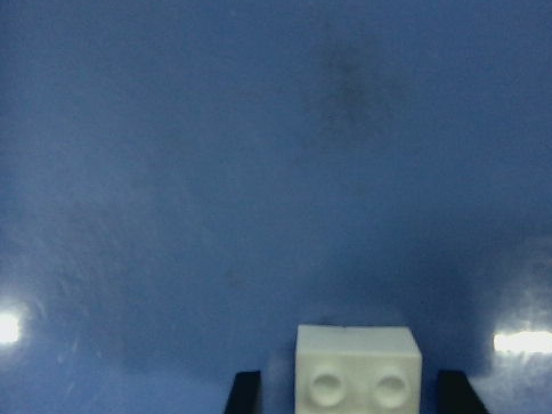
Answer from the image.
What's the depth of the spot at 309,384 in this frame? 13.6cm
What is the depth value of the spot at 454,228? 14.7cm
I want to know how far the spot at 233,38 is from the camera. 14.5cm
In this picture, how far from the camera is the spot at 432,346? 15.2cm
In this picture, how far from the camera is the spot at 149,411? 16.4cm
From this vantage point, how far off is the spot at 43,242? 15.9cm
